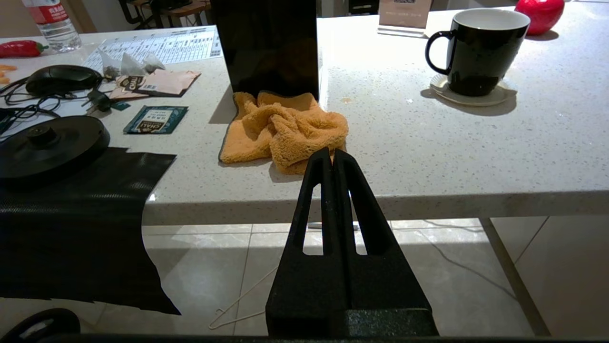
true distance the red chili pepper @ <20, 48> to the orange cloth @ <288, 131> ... 75.7 cm
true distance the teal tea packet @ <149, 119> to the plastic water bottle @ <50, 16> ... 46.5 cm
